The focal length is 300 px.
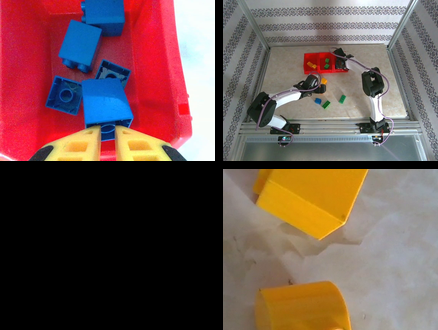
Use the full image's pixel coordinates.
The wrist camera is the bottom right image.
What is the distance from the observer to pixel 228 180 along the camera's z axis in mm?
150

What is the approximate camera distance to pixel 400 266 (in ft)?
0.588

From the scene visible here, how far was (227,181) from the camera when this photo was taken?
0.149 metres

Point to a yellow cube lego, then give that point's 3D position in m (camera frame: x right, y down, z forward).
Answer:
[311, 181], at (-0.008, -0.029, 0.131)

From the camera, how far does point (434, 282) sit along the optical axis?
0.186 metres

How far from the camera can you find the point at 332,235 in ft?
0.544

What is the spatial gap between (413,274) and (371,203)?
0.048 metres

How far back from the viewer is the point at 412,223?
0.189 m

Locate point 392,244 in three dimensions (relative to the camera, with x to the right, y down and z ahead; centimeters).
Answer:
(3.6, -0.2, 18.0)

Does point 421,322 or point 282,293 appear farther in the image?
point 421,322

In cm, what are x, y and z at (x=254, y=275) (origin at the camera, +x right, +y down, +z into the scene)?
(-3.7, 1.3, 14.5)

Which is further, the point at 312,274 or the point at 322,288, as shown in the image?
the point at 312,274

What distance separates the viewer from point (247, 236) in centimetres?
14.8

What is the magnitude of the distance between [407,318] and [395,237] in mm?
47

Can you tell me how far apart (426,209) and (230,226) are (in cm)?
12.0

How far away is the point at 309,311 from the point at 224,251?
5.6cm

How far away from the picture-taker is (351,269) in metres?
0.166

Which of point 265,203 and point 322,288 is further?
point 265,203
